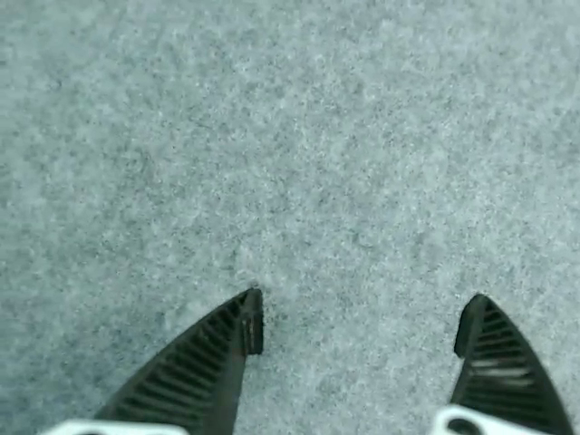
> How much distance lies between the point at <229, 36> and the point at <510, 327>, point to point in mm? Answer in a sentence.
A straight line from the point at <229, 36> to the point at <510, 327> would be 163 mm long.
> Please report the distance between the lens and the point at <91, 44>. Report lengths in mm. Answer in a sentence.
Looking through the camera, the point at <91, 44> is about 181 mm away.
> hey which is further back, the point at <510, 327> or the point at <229, 36>
Answer in a sentence.
Of the point at <510, 327> and the point at <229, 36>, the one farther from the camera is the point at <229, 36>.
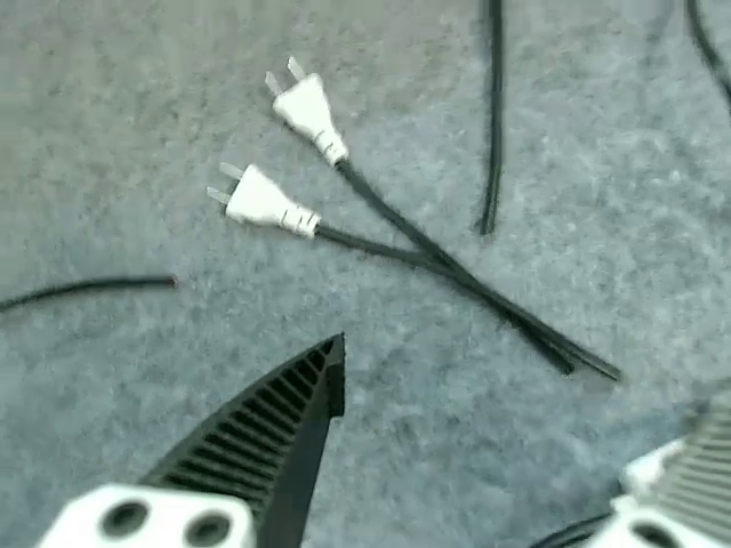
> How much distance lies between the point at <672, 293> and the point at <401, 266>, point to point in mm? Answer in a sentence.
A straight line from the point at <672, 293> to the point at <401, 266> would be 102 mm long.
> Please report the distance between the lens and the point at <672, 293>. Report lengths in mm. Answer in a sentence.
Looking through the camera, the point at <672, 293> is about 194 mm away.
> hey which is further back, the point at <634, 515> or the point at <537, 289>
Answer in a sentence.
Of the point at <634, 515> and the point at <537, 289>, the one farther from the camera is the point at <537, 289>.
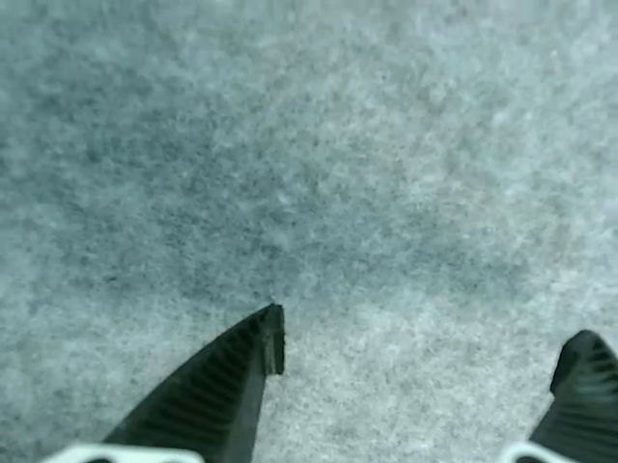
> How much distance lies between the point at <76, 72> and the point at <63, 91>, point to point in mm? Answer in a sentence.
A straight line from the point at <76, 72> to the point at <63, 91> would be 6 mm long.
> Please report the distance between the lens and the point at <63, 91>. Report lengths in mm. Answer in a sentence.
Looking through the camera, the point at <63, 91> is about 110 mm away.
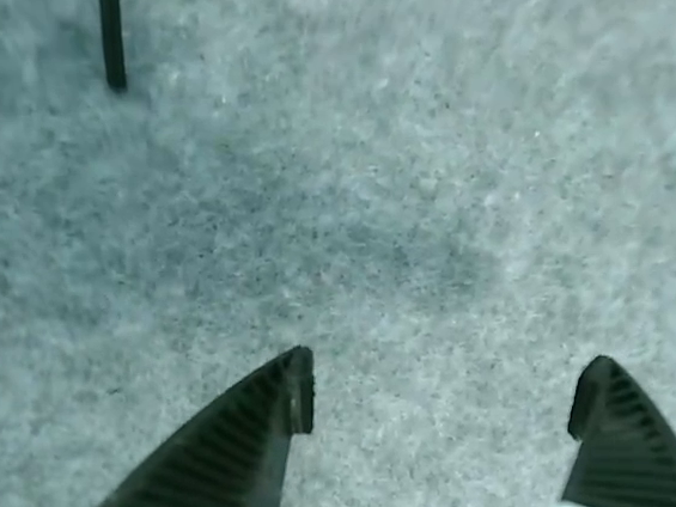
> How much distance lies between the point at <13, 462> and the point at <37, 379>, point to point in mm? Answer in a sentence.
A straight line from the point at <13, 462> to the point at <37, 379> would be 24 mm long.
> Please report the distance between the lens and the point at <37, 379>. Report lengths in mm. Answer in a sentence.
Looking through the camera, the point at <37, 379> is about 148 mm away.
